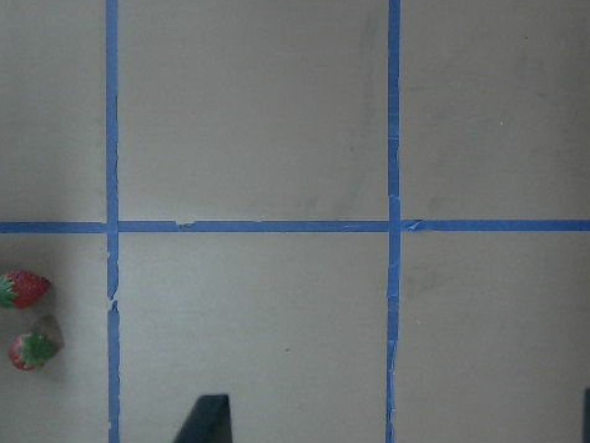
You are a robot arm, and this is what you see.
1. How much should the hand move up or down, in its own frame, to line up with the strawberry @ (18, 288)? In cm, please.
5.1 centimeters down
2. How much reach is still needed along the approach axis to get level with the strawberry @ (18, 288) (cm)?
30.9 centimeters
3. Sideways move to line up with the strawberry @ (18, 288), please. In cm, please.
29.7 centimeters to the left
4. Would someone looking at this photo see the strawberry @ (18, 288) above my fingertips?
yes
